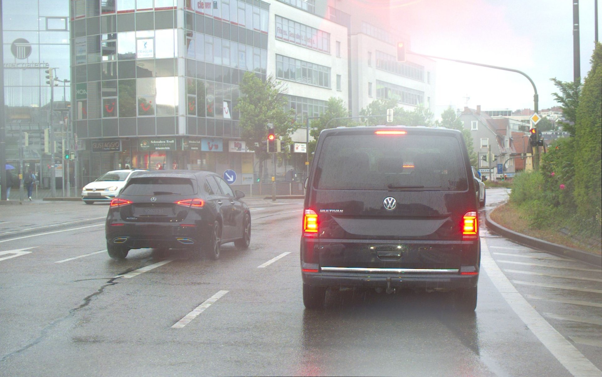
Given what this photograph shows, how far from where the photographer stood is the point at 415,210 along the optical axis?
10.7 metres

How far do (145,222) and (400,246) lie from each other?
691cm

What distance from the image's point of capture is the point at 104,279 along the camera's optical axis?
14.5 meters

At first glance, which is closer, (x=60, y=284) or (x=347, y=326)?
(x=347, y=326)

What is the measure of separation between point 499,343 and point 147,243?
8.01 meters

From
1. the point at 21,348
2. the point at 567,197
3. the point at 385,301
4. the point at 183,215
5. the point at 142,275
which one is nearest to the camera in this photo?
the point at 21,348

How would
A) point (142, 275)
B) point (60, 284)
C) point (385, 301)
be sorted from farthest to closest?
point (142, 275) > point (60, 284) > point (385, 301)

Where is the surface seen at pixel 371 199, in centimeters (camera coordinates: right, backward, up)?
(72, -1070, -14)

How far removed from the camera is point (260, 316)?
10.9 meters

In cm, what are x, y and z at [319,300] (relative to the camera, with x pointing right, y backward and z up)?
(20, -1071, -114)

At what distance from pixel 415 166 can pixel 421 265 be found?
3.21 ft

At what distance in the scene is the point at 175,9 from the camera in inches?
3133

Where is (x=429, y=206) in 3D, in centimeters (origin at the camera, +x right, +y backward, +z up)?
(128, -1060, -22)

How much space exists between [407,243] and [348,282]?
28.0 inches

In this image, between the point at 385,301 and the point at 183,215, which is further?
the point at 183,215

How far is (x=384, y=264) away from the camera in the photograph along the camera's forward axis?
10.6 metres

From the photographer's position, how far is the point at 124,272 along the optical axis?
16309 mm

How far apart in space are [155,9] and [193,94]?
6964 millimetres

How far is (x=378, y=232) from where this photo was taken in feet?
35.0

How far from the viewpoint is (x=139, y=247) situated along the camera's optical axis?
16.6 meters

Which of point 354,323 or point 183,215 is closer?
point 354,323

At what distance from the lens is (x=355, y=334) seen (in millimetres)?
10461

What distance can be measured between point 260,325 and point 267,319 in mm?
200
